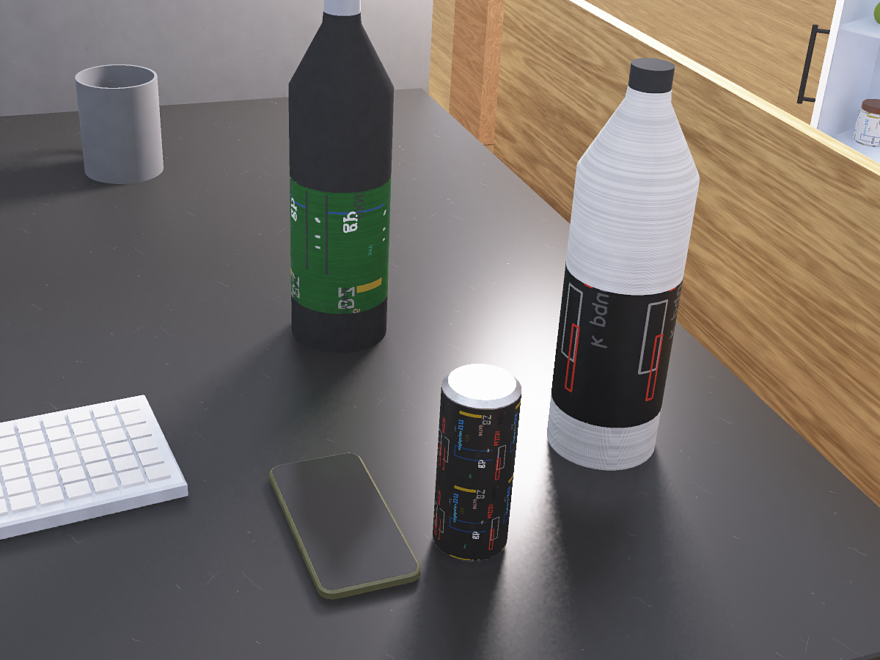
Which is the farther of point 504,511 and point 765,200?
point 765,200

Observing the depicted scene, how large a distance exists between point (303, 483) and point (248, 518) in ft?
0.163

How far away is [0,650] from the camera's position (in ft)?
2.389

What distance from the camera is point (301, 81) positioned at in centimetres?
96.0

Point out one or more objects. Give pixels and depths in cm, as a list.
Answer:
- phone (343, 526): 83.5 cm
- mug (119, 123): 133.7 cm

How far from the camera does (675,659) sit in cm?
75.0

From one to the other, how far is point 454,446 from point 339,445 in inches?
7.23

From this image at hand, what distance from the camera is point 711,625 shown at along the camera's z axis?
2.553 ft

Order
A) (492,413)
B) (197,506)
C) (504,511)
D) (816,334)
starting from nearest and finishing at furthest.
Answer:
(492,413), (504,511), (197,506), (816,334)

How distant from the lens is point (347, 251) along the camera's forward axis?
3.324 feet

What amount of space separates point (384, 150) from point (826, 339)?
0.475m

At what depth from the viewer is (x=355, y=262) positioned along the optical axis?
1.021m

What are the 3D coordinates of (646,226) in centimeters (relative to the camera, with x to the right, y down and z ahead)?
(14.4, -7.2, 82.3)

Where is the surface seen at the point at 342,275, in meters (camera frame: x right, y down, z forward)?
(-0.084, -0.047, 1.024)

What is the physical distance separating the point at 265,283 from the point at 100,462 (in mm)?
341

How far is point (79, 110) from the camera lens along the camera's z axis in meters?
1.352

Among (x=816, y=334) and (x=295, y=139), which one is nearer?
(x=295, y=139)

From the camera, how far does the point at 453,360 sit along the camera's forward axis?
1060 millimetres
